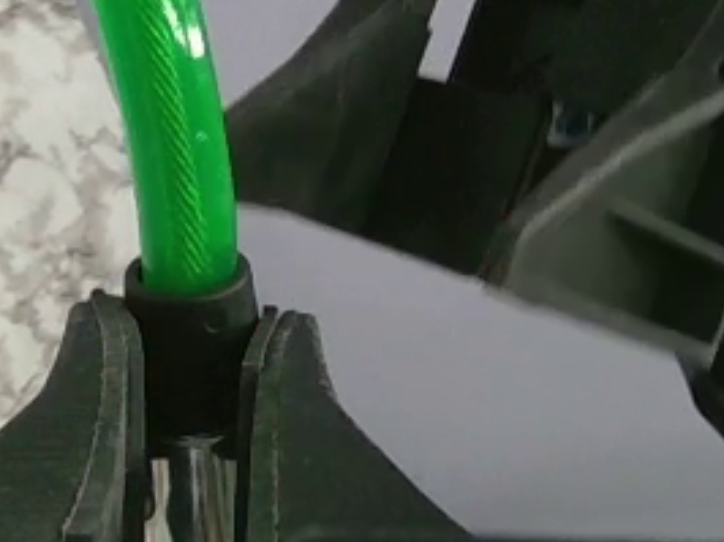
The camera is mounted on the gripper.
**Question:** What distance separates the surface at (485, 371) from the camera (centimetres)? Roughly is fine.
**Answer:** I'd estimate 82 centimetres.

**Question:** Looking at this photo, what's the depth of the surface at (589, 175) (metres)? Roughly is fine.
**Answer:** Around 0.21 metres.

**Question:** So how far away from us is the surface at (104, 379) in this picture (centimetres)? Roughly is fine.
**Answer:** It's about 11 centimetres away.

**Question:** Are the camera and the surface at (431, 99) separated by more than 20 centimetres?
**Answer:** yep

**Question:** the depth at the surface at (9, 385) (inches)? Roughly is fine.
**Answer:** The camera is 21 inches from the surface at (9, 385).

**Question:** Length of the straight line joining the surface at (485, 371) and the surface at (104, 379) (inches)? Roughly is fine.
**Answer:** Close to 28 inches.

